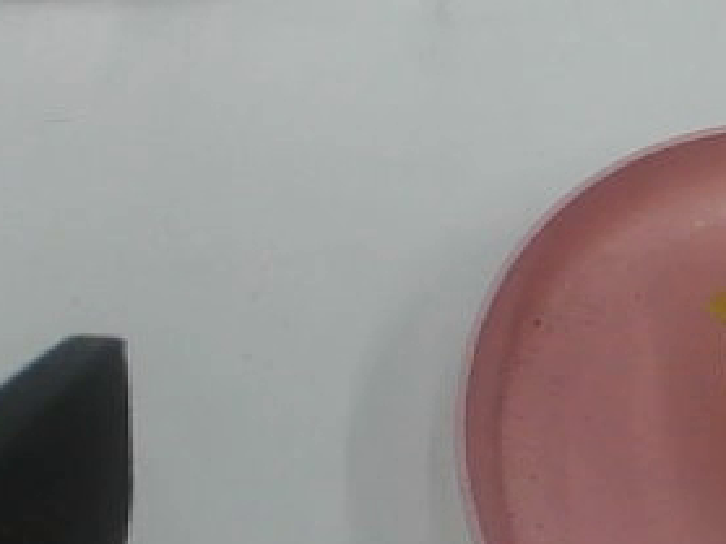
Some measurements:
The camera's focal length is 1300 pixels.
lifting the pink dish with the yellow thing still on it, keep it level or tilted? Level
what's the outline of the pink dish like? round, with a curved rim
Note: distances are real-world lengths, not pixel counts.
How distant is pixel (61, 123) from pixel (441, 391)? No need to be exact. ~8 inches.
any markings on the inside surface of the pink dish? small dark specks
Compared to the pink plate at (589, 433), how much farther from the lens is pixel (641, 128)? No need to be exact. ~3 inches.
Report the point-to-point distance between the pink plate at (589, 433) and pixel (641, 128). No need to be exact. ~5 inches.
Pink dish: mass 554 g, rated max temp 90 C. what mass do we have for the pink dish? The pink dish's mass is 554 g.
